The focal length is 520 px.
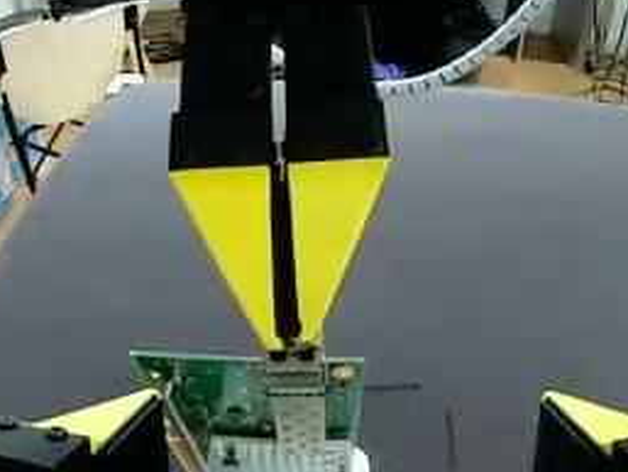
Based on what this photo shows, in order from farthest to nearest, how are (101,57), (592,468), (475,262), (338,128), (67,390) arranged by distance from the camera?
1. (101,57)
2. (475,262)
3. (67,390)
4. (338,128)
5. (592,468)

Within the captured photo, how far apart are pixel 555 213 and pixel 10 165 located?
176.0 cm

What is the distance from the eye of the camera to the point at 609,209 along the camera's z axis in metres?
0.40

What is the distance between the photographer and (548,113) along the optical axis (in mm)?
524

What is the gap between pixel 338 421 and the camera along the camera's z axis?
0.15 metres

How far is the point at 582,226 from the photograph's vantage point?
38.8 centimetres

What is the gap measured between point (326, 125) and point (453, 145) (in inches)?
15.29

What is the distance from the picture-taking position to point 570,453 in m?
0.09

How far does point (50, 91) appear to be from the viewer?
4.008 ft

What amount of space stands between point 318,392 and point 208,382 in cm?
3.2

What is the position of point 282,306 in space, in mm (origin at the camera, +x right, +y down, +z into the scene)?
(-7, 16, 115)

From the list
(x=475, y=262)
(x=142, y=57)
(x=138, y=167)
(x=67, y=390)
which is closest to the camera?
(x=67, y=390)

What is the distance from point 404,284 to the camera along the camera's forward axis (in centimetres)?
35.0

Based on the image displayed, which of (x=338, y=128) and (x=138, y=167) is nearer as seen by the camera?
(x=338, y=128)

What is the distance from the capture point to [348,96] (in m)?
0.12

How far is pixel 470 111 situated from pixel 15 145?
1.22 metres

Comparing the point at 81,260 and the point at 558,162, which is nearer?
the point at 81,260

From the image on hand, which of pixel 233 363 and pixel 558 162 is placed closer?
pixel 233 363

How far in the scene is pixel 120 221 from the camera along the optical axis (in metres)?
0.40

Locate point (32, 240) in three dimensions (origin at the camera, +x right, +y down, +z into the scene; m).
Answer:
(-0.233, 0.006, 0.381)

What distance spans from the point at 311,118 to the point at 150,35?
296.2 centimetres

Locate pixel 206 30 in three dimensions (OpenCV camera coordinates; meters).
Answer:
(-0.028, -0.051, 0.120)

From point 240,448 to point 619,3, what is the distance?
8.746ft
